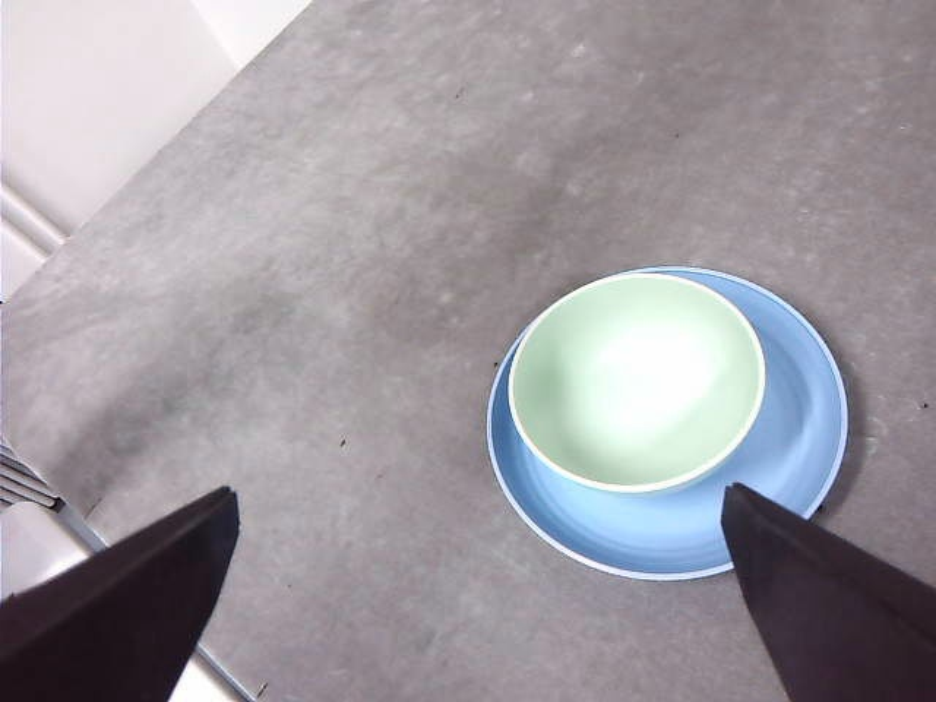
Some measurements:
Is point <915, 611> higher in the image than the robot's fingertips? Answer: No
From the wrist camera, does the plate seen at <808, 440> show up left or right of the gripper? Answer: Right
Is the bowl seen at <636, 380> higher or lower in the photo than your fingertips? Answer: Higher
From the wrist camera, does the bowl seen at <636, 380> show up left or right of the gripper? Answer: Right
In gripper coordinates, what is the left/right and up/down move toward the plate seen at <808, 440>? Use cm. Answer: Right 18.0 centimetres, then down 10.7 centimetres
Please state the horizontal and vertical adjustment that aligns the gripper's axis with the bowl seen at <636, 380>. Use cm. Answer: Right 10.1 centimetres, then down 10.0 centimetres
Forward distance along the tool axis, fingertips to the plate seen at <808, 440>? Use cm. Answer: 21.7 centimetres
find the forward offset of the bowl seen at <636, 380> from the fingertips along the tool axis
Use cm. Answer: 28.3 centimetres
